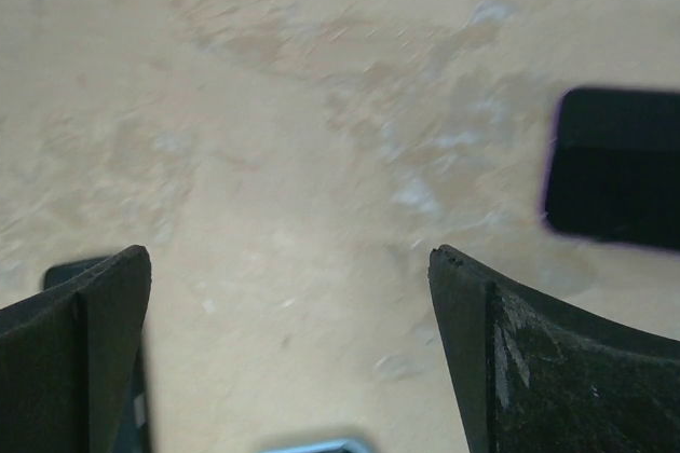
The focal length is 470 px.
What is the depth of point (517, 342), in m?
0.091
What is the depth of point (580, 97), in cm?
21.6
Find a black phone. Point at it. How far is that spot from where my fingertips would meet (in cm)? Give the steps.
Where the fingertips would meet: pixel (289, 255), depth ≈ 15.0 cm
Black phone: pixel (647, 162), depth ≈ 20.5 cm
Forward = object depth - fingertip depth = 20.5 - 15.0 = 5.5 cm
Right of the fingertips ≈ 15.7 cm
Down from the fingertips ≈ -3.5 cm
Distance = √(forward² + right² + down²) = √(5.5² + 15.7² + (-3.5)²) = 17.0 cm
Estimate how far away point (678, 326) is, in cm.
19.9
